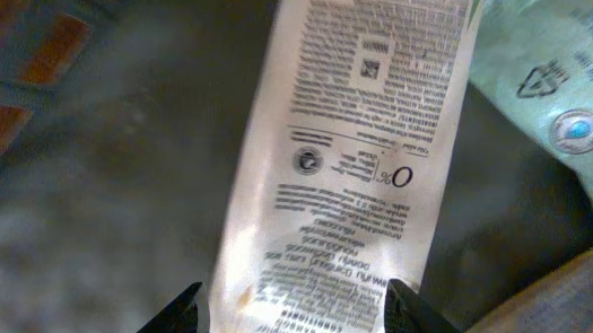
Operator: How far away from the viewer does the spot at (569, 262) sit?
Robot: Close to 11.4cm.
Operator: What is the distance between the camera and the spot at (191, 151)?
Robot: The camera is 13.8cm from the spot at (191, 151).
Operator: Range to the spot at (184, 190)?
Robot: The depth is 14.0cm.
Operator: Camera-to-spot at (474, 327) range?
Robot: 12.1cm, roughly.
Operator: What's the z-distance of the spot at (232, 184) from the camera?
Robot: 13.6cm, roughly.
Operator: How far is the spot at (569, 262) located from the spot at (131, 228)?
Robot: 15.5cm
Operator: Compute the depth of the spot at (470, 164) in camera coordinates.
Robot: Estimated at 12.0cm.
